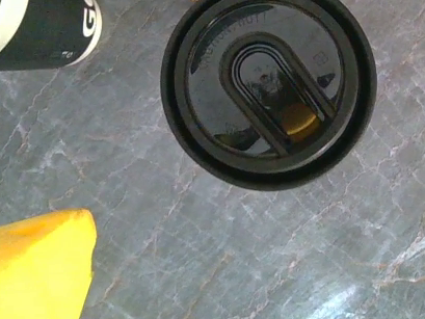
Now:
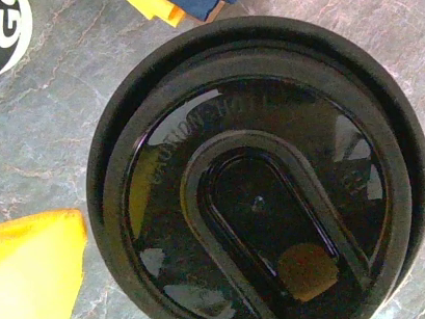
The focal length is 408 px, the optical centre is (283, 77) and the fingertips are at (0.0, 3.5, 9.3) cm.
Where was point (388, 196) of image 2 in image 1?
[342, 69]
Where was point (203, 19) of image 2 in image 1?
out of view
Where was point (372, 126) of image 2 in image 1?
[330, 25]
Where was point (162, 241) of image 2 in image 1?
[212, 105]
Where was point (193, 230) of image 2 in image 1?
[231, 92]
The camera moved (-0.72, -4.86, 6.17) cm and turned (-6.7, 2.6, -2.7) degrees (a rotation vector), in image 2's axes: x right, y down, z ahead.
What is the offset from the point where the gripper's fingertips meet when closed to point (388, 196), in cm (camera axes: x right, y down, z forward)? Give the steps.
In image 1: (342, 69)
Lens distortion: small
With the camera's turn undone = (342, 69) rotated by (6.7, -2.6, 2.7) degrees = (325, 24)
Parallax in y = 24 - 196 = -172 px
Pixels from centre = 24 - 77 = -53 px
Depth = (focal length × move down - pixels from centre × move ahead) / parallax = (408 × (-4.86) - (-53) × 6.17) / (-172) = (-1982.88 - (-327.01)) / (-172) = -1655.87 / (-172) = 9.6 cm
Right of the camera = (x - centre x) × depth / focal length = (388 - 283) × 9.6 / 408 = 2.5 cm
Down from the camera = (y - centre y) × depth / focal length = (196 - 77) × 9.6 / 408 = 2.8 cm
Offset = (right, down, depth) - fingertips = (2.5, 2.8, 9.6) - (0.0, 3.5, 9.3) = (2.5, -0.7, 0.3) cm
Between the fingers? maybe
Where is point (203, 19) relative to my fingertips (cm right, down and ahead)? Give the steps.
In image 1: out of view, so can't triangulate
Estimated depth ≈ 13.5 cm
Right of the camera = (x - centre x) × depth / focal length = (203 - 283) × 13.5 / 408 = -2.6 cm
Down from the camera = (y - centre y) × depth / focal length = (19 - 77) × 13.5 / 408 = -1.9 cm
Offset = (right, down, depth) - fingertips = (-2.6, -1.9, 13.5) - (0.0, 3.5, 9.3) = (-2.6, -5.4, 4.2) cm
Between the fingers? no
